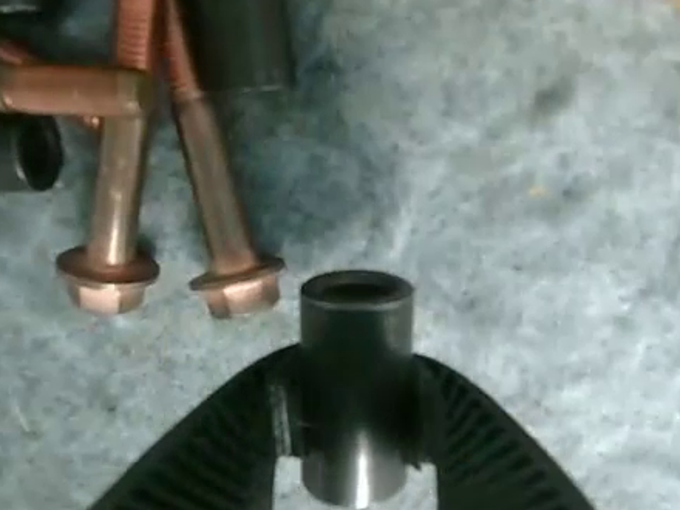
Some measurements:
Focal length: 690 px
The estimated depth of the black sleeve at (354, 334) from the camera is 0.11 m.
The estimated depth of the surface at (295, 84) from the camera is 0.15 m.
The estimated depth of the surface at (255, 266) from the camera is 0.15 m.
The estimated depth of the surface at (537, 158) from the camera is 0.15 m.
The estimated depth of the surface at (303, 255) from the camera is 0.16 m.
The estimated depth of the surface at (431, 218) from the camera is 0.15 m.
